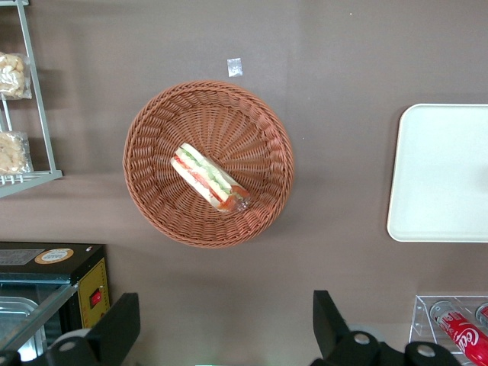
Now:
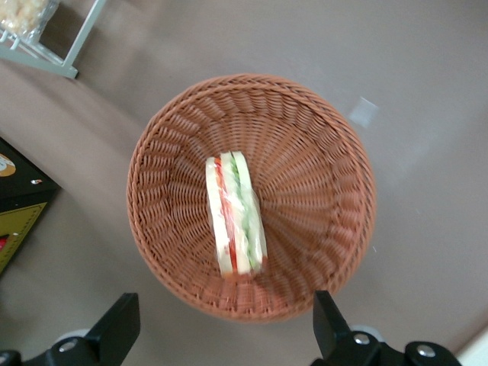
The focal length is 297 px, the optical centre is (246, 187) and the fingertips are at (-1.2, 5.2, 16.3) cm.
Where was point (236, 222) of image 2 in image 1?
[206, 179]
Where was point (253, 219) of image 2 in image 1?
[214, 170]
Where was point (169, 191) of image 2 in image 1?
[165, 196]
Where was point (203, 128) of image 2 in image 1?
[155, 146]
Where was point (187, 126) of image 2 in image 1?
[145, 152]
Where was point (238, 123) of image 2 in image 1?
[171, 128]
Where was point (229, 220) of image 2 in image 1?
[202, 181]
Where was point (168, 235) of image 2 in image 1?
[184, 220]
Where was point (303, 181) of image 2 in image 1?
[232, 131]
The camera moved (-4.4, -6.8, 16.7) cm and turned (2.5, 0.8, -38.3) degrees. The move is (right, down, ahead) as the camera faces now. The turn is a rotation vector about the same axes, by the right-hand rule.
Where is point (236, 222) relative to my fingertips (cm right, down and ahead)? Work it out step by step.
In image 1: (206, 179)
Lens distortion: small
With the camera's turn undone = (206, 179) rotated by (-2.5, -0.8, 38.3) degrees = (212, 167)
Shift in y = 167 - 222 = -55 px
Pixels from centre = 167 - 187 = -20 px
Depth = (focal length × move down - pixels from centre × move ahead) / shift = (297 × (-6.8) - (-20) × 16.7) / (-55) = (-2019.6 - (-334)) / (-55) = -1685.6 / (-55) = 30.6 cm
Right of the camera = (x - centre x) × depth / focal length = (236 - 246) × 30.6 / 297 = -1.0 cm
Down from the camera = (y - centre y) × depth / focal length = (222 - 187) × 30.6 / 297 = 3.6 cm
From the fingertips = (right, down, depth) - fingertips = (-1.0, 3.6, 30.6) - (-1.2, 5.2, 16.3) = (0.2, -1.6, 14.3) cm
If I closed now, would that point be between the fingertips? no
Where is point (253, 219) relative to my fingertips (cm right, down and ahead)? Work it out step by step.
In image 1: (214, 170)
Lens distortion: small
With the camera's turn undone = (214, 170) rotated by (-2.5, -0.8, 38.3) degrees = (223, 165)
Shift in y = 165 - 219 = -54 px
Pixels from centre = 165 - 187 = -22 px
Depth = (focal length × move down - pixels from centre × move ahead) / shift = (297 × (-6.8) - (-22) × 16.7) / (-54) = (-2019.6 - (-367.4)) / (-54) = -1652.2 / (-54) = 30.6 cm
Right of the camera = (x - centre x) × depth / focal length = (253 - 246) × 30.6 / 297 = 0.7 cm
Down from the camera = (y - centre y) × depth / focal length = (219 - 187) × 30.6 / 297 = 3.3 cm
From the fingertips = (right, down, depth) - fingertips = (0.7, 3.3, 30.6) - (-1.2, 5.2, 16.3) = (1.9, -1.9, 14.3) cm
If I closed now, would that point be between the fingertips? no
